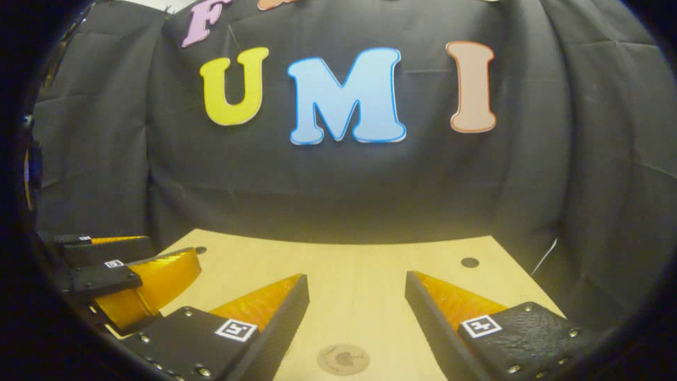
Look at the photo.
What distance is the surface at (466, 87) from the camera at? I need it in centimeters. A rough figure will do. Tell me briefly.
The range from the camera to the surface at (466, 87) is 50 cm.
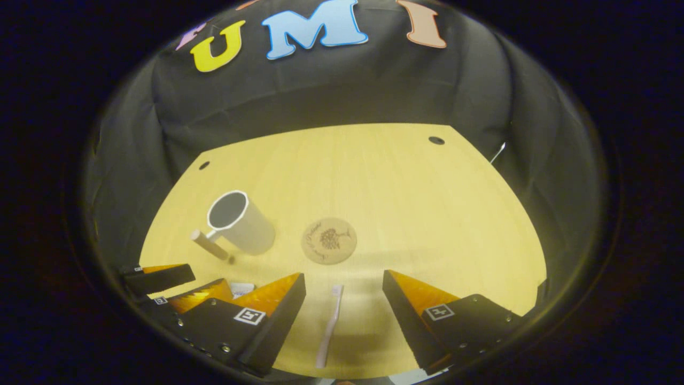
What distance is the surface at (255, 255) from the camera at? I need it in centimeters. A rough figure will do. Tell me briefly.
The range from the camera to the surface at (255, 255) is 27 cm.
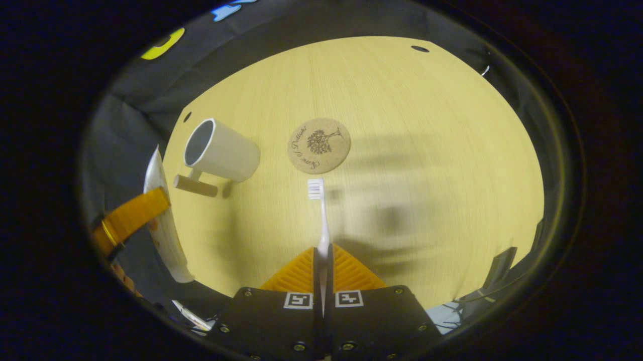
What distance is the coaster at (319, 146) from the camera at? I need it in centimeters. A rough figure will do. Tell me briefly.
The range from the camera to the coaster at (319, 146) is 23 cm.
